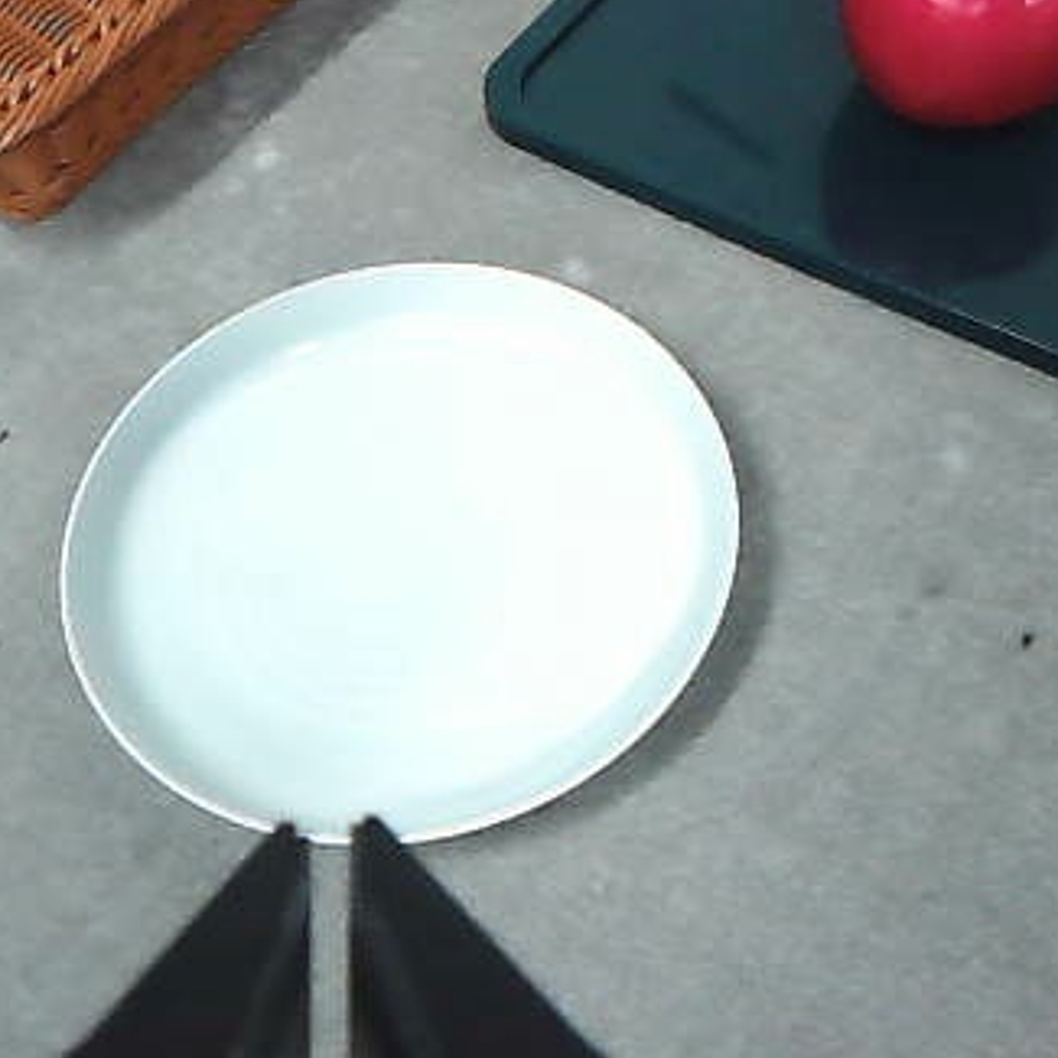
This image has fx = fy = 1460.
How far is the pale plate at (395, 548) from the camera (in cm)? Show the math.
True size ≈ 18.5 cm
Edges: (60, 553), (737, 553)
Size in the image = 737 - 60 = 677 px
Distance = focal length × true size / size in the image = 1460 × 18.5 / 677 = 39.9 cm
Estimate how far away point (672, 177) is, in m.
0.459
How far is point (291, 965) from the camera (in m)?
0.099
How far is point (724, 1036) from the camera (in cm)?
32.7
